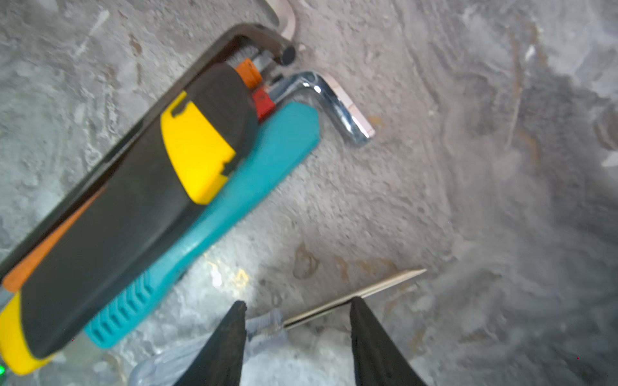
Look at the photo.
Relative to the camera, the surface at (69, 184) sits at a depth of 11.6 centimeters.
Relative to the camera, the chrome hex key seen at (333, 100) sits at a depth of 10.0 centimeters.
Relative to the camera, the surface at (366, 297) sits at a depth of 10.7 centimeters.
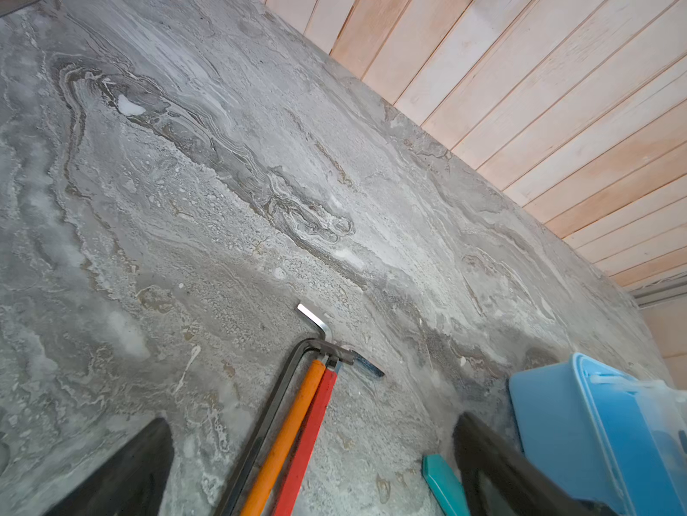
Relative to the camera, the hex keys seen at (300, 402) sits at a depth of 19.5 centimeters.
Relative to the camera, the surface at (177, 175) sits at a depth of 22.7 centimeters.
Relative to the camera, the surface at (15, 111) sits at a depth of 17.8 centimeters.
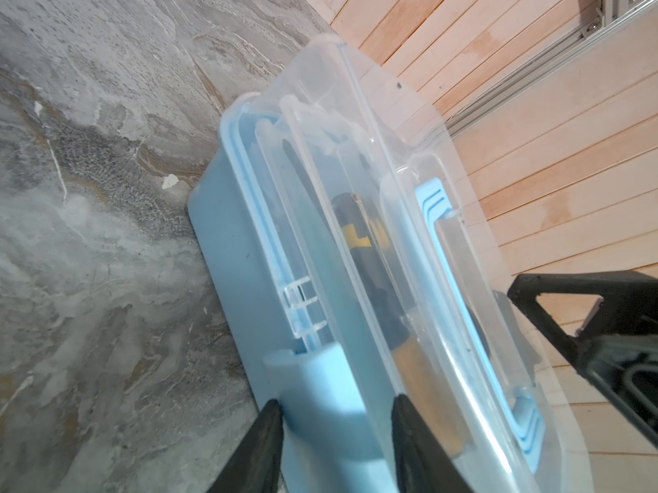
Relative to the camera, the blue latch seen at (321, 385) sits at a depth of 8.7 centimeters.
Relative to the camera, the surface at (132, 318) sits at a depth of 14.0 centimeters.
Relative to the camera, the surface at (476, 77) sits at a depth of 65.9 centimeters.
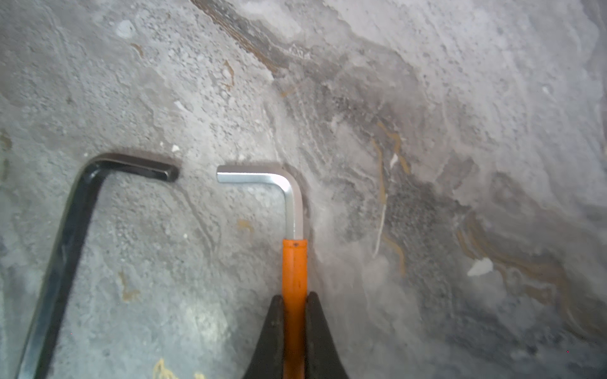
Relative to the camera, the surface at (295, 131) sits at a depth of 10.9 centimeters.
Relative to the camera, the orange-sleeved hex key seen at (294, 262) sits at a depth of 9.1 centimeters.
Relative to the camera, the surface at (442, 343) sits at a depth of 9.7 centimeters.
